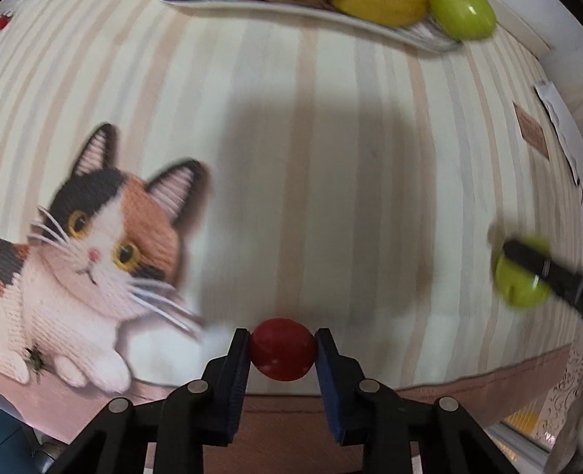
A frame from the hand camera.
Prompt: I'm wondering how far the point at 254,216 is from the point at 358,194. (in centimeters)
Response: Around 5.7 cm

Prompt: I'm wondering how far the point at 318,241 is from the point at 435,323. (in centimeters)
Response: Around 9.3 cm

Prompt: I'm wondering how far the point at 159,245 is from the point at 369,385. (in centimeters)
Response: Around 11.3 cm

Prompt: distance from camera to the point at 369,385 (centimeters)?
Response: Around 7.2 cm

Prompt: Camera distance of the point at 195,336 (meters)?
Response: Around 0.122 m

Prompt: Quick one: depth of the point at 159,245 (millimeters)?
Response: Around 123 mm

